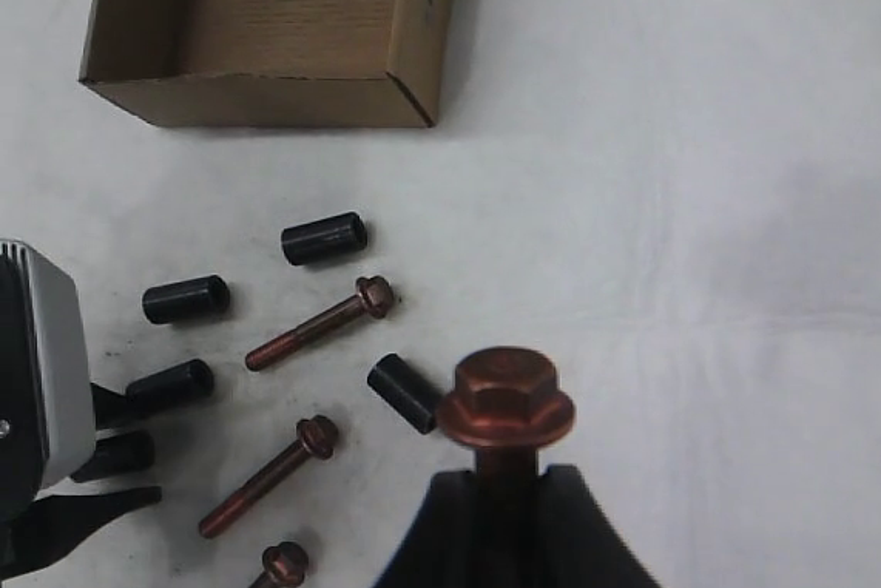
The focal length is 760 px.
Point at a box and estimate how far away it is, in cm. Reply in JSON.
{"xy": [261, 33], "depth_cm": 38.7}
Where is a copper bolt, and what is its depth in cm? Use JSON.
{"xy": [505, 400], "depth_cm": 10.0}
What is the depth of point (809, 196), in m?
0.317
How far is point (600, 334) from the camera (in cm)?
32.4
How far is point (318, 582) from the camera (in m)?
0.329
